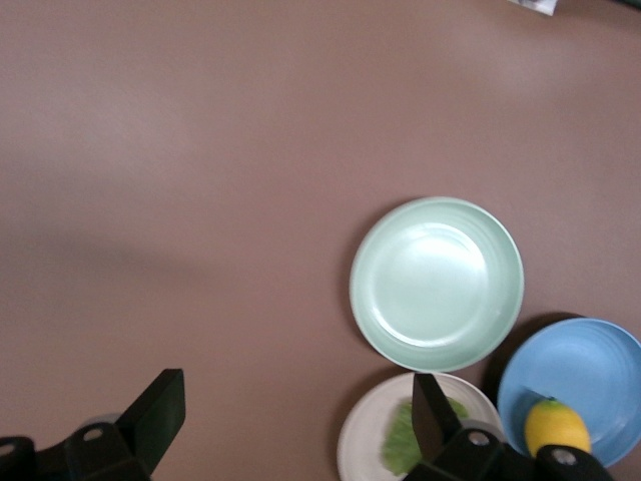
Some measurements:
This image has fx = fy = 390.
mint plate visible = Yes.
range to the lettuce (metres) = 0.463
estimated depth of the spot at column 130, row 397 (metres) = 0.444
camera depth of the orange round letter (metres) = Not found.
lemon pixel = column 556, row 427
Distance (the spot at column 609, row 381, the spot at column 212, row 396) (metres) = 0.484
